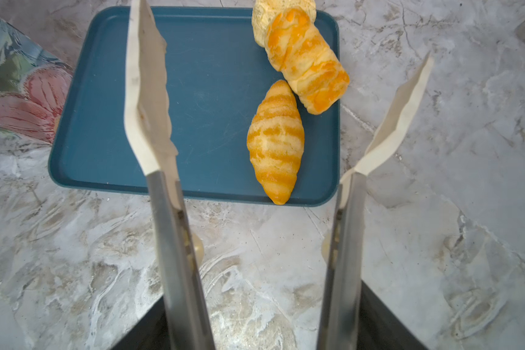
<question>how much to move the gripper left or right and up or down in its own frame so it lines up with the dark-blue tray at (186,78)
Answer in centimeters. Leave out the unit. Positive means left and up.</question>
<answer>[11.5, 5.8]</answer>
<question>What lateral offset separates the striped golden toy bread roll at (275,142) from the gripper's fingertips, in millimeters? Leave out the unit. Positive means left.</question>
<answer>-10</answer>
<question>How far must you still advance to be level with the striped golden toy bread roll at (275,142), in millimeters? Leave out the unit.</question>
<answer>148</answer>
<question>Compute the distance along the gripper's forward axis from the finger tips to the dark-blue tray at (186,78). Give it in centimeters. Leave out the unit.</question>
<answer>25.8</answer>
